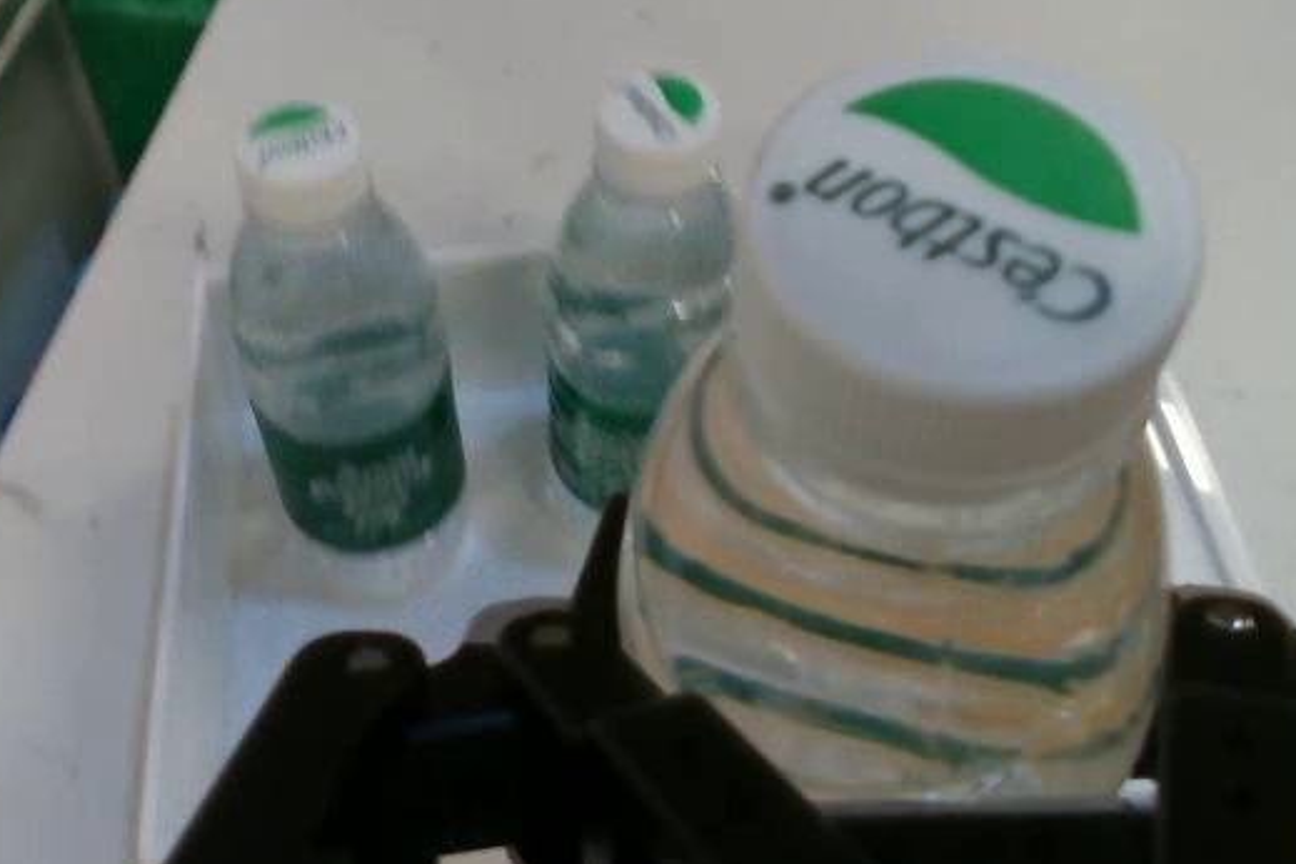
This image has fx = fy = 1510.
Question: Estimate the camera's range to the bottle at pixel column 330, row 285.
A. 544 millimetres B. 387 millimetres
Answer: B

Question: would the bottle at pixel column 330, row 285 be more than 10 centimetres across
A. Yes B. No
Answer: B

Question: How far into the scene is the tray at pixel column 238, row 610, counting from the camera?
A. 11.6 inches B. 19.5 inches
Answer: B

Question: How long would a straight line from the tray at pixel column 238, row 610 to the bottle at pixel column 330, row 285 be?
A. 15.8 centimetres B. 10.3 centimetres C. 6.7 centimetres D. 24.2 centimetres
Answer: A

